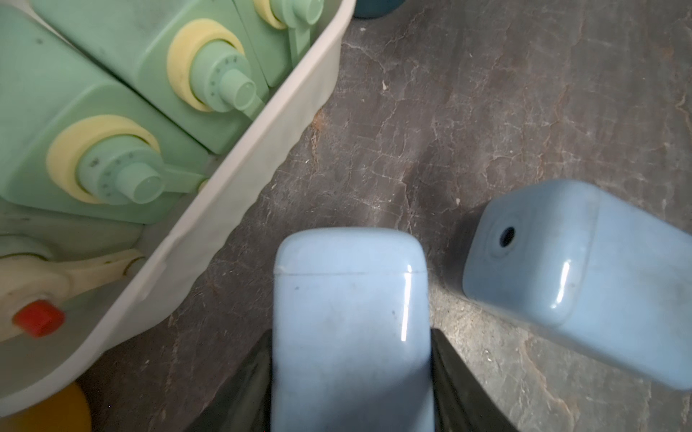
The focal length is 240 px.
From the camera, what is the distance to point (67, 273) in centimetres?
9.5

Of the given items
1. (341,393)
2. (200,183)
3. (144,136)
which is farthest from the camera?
(200,183)

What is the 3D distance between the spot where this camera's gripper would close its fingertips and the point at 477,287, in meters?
0.07

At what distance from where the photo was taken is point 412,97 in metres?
0.18

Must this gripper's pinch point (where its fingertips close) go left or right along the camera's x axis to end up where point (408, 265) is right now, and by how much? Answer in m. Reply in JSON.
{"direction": "right", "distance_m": 0.020}

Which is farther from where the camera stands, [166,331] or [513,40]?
[513,40]

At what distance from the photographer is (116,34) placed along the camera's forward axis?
8.7 centimetres

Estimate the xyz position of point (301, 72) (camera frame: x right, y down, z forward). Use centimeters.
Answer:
(-2.0, -5.5, 10.3)

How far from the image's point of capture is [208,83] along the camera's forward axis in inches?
3.78

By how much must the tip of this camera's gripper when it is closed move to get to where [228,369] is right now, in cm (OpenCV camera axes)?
(-7.1, 3.7, 4.6)

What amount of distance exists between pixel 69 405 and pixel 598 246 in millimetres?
243

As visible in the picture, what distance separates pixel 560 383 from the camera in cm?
14.7

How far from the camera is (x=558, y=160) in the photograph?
0.570 ft

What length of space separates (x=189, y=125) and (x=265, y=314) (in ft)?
0.35

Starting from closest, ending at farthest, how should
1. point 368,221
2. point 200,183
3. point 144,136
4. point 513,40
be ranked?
1. point 144,136
2. point 200,183
3. point 368,221
4. point 513,40

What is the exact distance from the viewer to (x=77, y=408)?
12.5 centimetres

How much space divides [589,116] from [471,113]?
0.300 feet

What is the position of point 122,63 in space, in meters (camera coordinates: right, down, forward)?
(-0.081, -0.049, 0.086)

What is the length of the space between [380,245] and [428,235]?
3.56 inches

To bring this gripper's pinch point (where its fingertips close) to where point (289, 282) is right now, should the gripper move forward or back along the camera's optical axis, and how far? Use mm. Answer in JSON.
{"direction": "back", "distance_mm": 17}

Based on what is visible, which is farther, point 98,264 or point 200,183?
point 200,183

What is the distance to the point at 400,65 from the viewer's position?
181mm

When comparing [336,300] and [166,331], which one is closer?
[336,300]

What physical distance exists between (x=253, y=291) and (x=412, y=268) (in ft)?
0.36

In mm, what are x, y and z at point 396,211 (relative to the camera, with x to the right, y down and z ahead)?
(32, 1, 162)

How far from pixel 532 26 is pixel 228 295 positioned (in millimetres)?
293

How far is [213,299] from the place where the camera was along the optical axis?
14.7cm
